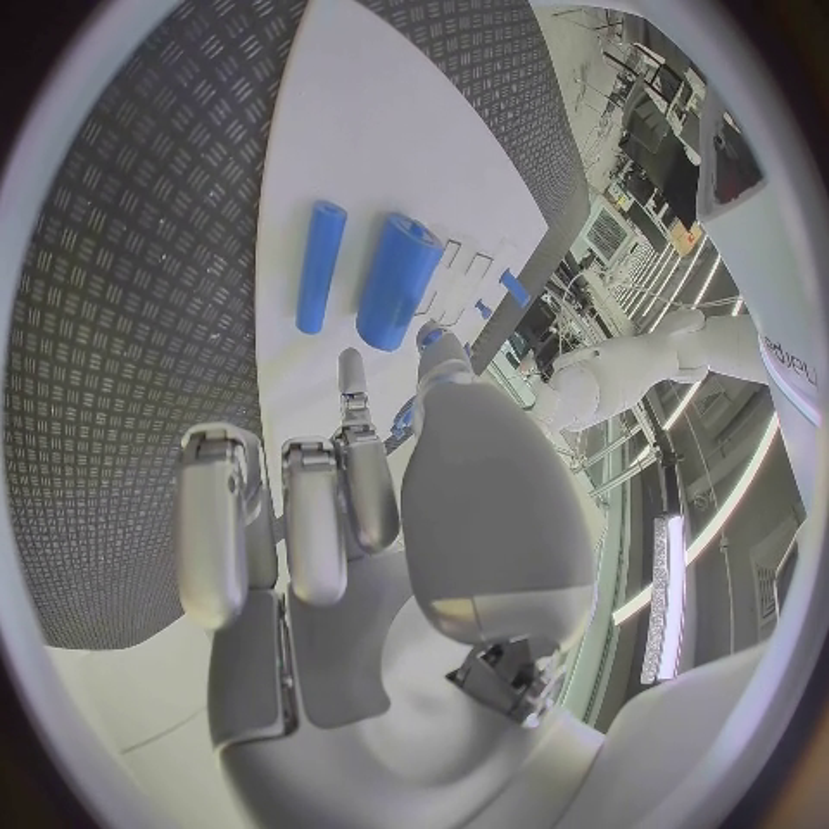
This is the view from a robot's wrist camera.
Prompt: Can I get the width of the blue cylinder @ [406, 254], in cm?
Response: 3.2

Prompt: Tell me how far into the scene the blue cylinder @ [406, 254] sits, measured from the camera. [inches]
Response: 4.1

